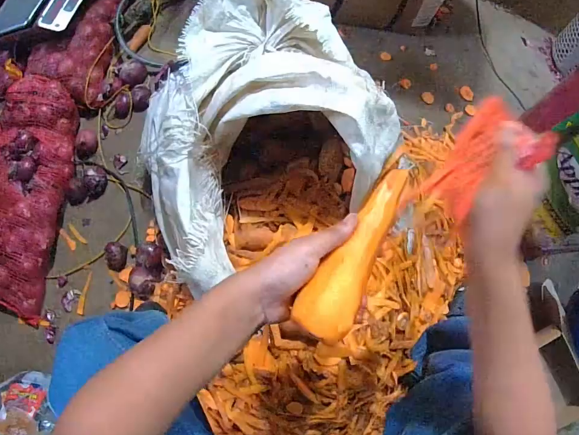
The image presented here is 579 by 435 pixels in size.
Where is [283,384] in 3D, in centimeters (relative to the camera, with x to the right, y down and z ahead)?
(-1.3, 27.1, 56.7)

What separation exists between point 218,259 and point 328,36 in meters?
0.41

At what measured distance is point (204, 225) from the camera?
0.61 m

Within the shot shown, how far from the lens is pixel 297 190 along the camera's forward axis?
0.72 meters

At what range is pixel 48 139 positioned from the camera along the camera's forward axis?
0.76m

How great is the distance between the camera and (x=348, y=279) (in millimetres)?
290

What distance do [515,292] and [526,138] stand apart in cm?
12.3

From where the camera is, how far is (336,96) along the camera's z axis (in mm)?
493

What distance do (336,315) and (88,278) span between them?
73.7 cm

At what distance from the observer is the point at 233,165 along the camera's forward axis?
0.77 meters

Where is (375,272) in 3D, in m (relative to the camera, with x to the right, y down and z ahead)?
(0.147, 0.093, 0.621)

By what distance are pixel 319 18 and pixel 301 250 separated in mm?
454

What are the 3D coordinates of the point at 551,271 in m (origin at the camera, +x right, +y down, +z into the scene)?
(0.756, 0.133, 0.881)

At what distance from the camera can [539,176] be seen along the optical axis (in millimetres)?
239

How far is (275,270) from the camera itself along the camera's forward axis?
11.04 inches

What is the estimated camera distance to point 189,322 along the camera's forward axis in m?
0.28
